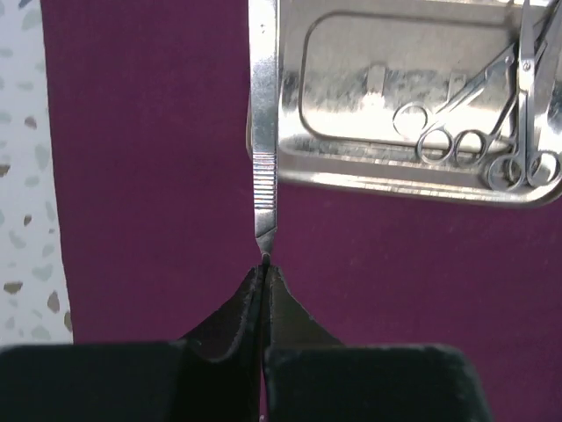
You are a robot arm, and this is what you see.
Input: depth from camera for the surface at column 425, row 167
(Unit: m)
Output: 0.266
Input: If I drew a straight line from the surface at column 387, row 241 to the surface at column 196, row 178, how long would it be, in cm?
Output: 16.5
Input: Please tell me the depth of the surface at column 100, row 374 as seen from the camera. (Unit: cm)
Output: 3.2
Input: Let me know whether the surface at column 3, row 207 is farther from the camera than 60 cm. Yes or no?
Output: no
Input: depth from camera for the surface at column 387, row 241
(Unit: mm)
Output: 279
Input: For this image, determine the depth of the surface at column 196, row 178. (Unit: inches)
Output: 11.1
